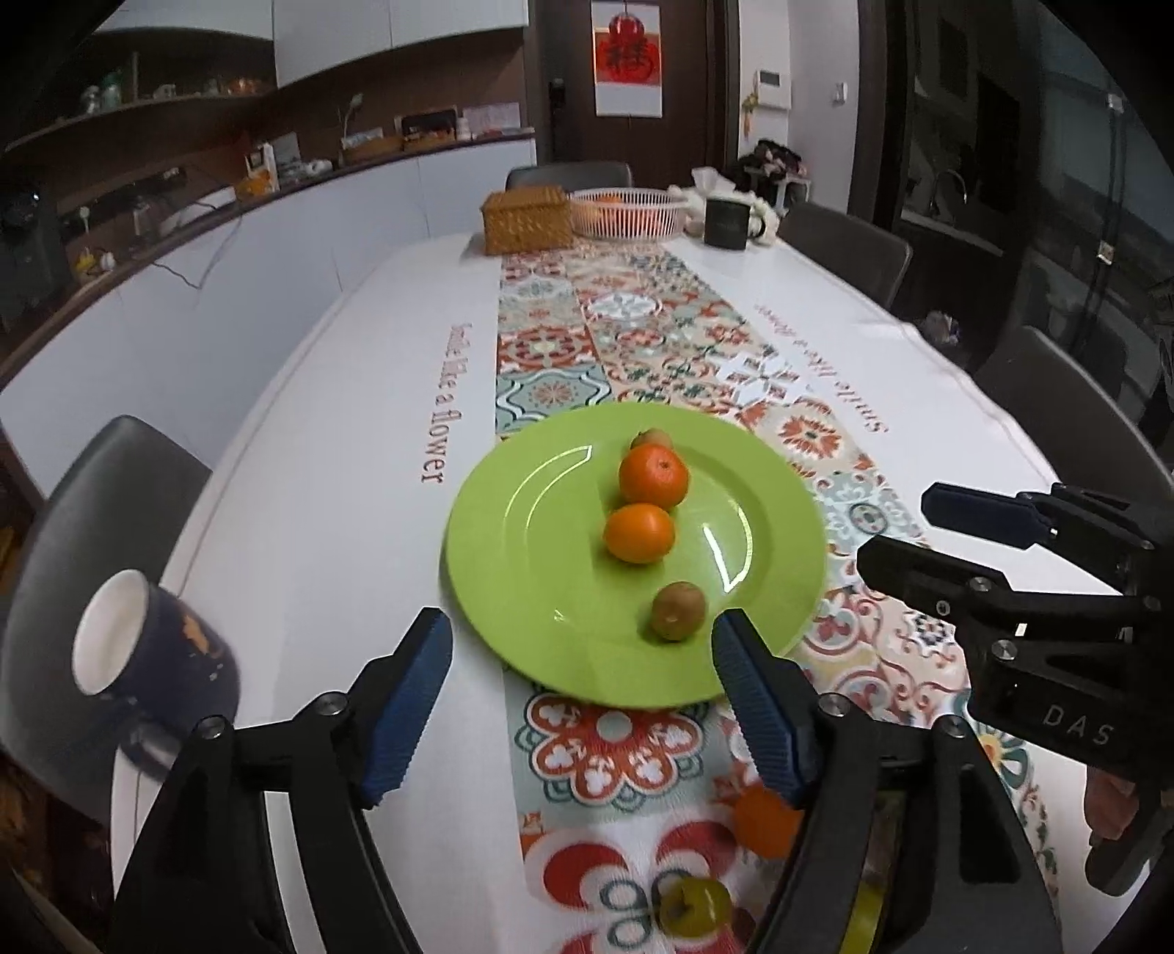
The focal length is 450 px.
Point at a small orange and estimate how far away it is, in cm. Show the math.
Location: (637, 534)
Endpoints: (604, 533), (674, 533)
Span in pixels = 674 - 604 = 70 px
Real span ≈ 3.7 cm
Depth = focal length · real span / span in pixels = 450 · 3.7 / 70 = 23.8 cm
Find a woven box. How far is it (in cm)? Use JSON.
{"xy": [532, 216], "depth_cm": 66.4}
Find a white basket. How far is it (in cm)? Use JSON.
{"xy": [601, 213], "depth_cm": 72.4}
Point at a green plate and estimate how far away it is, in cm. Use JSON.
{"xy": [540, 588], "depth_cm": 23.5}
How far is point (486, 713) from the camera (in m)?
0.19
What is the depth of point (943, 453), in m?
0.31
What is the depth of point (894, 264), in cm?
54.3
